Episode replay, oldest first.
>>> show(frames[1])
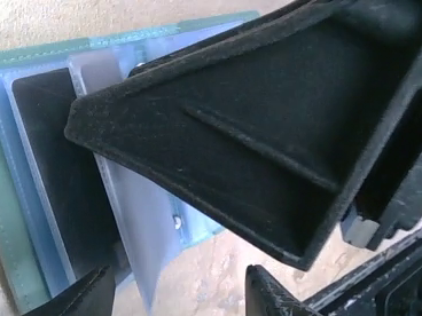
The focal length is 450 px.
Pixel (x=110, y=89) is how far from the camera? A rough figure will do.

Around 0.12 meters.

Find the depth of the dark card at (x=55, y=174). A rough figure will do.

Around 0.16 meters.

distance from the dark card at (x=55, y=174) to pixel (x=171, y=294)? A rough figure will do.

Around 0.09 meters.

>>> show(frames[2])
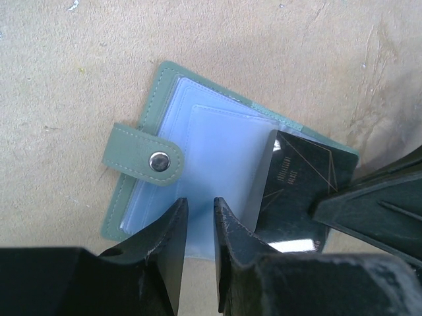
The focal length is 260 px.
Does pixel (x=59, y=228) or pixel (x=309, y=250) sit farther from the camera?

Pixel (x=309, y=250).

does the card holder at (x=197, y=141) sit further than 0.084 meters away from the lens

Yes.

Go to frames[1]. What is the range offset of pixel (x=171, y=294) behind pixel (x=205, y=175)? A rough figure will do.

Around 0.09 meters.

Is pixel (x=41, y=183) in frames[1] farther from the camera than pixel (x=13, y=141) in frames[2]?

Yes.

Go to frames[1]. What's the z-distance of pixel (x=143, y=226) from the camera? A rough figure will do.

Around 0.18 meters.

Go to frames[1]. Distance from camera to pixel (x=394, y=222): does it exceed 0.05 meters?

Yes.

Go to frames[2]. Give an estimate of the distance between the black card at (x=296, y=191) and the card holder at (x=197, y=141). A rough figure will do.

Around 0.07 meters.

